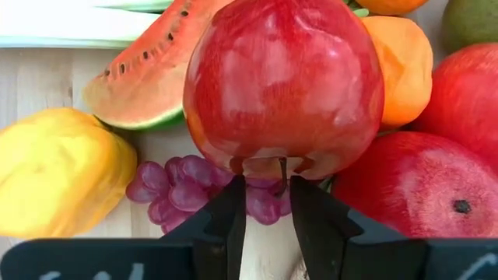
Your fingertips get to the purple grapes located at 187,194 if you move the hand 4.4 cm left, 2.0 cm down and 2.4 cm forward.
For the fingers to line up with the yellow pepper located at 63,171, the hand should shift 10.4 cm left.
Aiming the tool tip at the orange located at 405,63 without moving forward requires 6.5 cm right and 4.8 cm up.
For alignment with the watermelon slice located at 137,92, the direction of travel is left.
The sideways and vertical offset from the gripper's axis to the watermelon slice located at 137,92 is 7.7 cm left and 3.0 cm up.
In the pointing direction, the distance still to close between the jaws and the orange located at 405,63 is 3.1 cm.
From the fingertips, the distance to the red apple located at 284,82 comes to 5.1 cm.
